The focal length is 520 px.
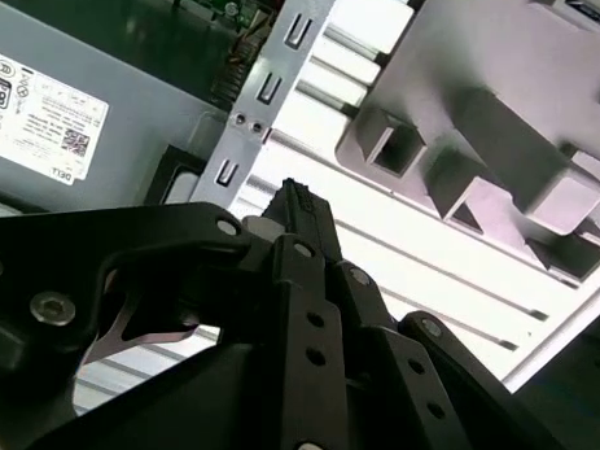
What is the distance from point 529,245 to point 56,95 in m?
0.35

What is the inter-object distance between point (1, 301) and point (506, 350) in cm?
48.5

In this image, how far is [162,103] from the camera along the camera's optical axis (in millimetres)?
202

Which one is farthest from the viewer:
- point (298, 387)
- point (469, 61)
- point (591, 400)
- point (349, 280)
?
point (591, 400)

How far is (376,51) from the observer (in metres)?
0.35

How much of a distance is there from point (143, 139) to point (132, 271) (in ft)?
0.41

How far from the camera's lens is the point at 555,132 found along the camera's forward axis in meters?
0.37

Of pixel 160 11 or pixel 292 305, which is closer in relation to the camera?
pixel 292 305

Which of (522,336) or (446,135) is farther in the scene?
(522,336)

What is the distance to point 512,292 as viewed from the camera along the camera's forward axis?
0.45 meters

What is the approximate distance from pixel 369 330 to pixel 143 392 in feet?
0.17

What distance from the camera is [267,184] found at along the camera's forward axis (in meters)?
0.39

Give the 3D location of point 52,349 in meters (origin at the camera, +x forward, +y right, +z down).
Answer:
(0.069, -0.035, 0.017)

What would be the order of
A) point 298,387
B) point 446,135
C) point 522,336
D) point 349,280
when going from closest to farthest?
point 298,387 → point 349,280 → point 446,135 → point 522,336

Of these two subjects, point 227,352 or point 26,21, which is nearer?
point 227,352

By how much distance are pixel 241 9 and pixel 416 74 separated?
0.12 metres

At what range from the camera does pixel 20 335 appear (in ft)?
0.22

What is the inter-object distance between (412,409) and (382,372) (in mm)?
13

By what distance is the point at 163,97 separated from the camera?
0.661 feet

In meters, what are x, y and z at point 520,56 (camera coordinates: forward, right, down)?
(0.346, 0.142, -0.109)

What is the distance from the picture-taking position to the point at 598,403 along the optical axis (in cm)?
171.8

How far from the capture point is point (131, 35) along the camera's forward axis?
313 millimetres

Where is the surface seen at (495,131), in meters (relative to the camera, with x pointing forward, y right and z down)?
(0.315, 0.115, -0.055)
